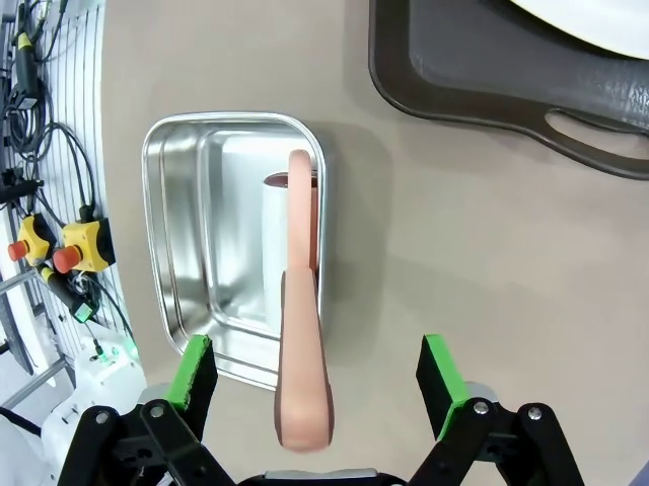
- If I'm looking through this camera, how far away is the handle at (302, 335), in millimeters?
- I'd estimate 133 millimeters.
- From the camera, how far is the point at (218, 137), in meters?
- It's 0.251 meters away.
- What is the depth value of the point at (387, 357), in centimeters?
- Estimated at 27.2 centimeters.
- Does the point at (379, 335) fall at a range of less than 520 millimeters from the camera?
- Yes
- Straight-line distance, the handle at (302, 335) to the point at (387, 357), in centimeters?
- approx 15.9 centimeters
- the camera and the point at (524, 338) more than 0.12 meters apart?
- Yes
